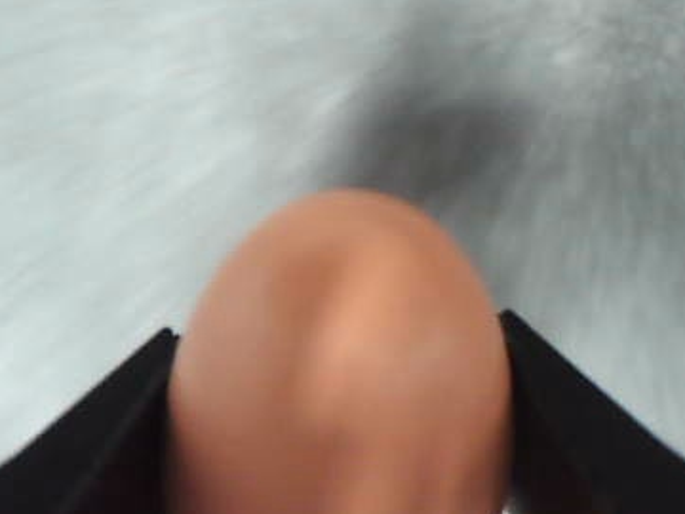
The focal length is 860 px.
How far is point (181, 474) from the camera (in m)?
0.095
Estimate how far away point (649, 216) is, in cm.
13.9
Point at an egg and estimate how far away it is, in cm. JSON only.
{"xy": [341, 402], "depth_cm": 8.9}
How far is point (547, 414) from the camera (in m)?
0.091
